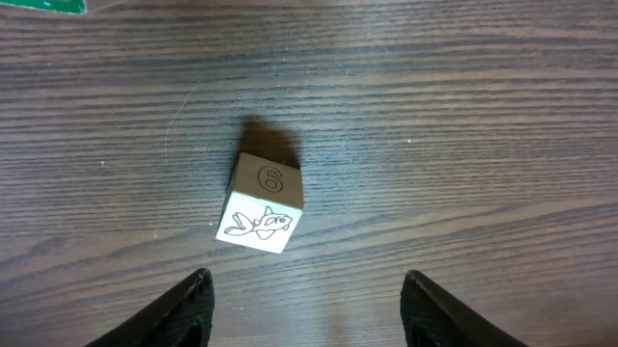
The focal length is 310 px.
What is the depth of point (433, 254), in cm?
19.8
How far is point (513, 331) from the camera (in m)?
0.262
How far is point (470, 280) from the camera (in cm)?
21.6
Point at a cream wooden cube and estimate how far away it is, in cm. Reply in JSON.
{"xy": [263, 208], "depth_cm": 12.9}
